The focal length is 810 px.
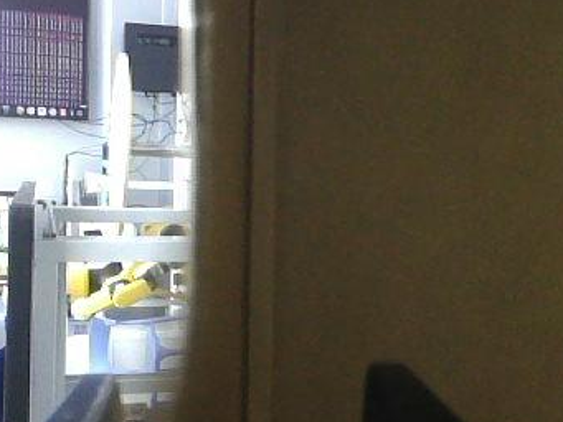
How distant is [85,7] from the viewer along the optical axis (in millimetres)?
6084

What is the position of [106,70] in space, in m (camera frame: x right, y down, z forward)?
(-1.323, -1.069, 6.114)

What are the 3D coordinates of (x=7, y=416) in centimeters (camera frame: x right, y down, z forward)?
(-62.8, 47.2, 184.4)

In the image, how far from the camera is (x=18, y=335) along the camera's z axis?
180.9 centimetres

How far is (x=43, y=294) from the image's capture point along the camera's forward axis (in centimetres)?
181.2

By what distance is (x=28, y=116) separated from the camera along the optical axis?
20.290 ft

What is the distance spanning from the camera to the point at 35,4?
236.92 inches

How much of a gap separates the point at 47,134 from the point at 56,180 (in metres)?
0.372

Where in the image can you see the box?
(506, 107)

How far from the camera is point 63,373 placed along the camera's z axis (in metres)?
1.936

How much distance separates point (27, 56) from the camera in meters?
6.089

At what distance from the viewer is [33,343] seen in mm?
1827
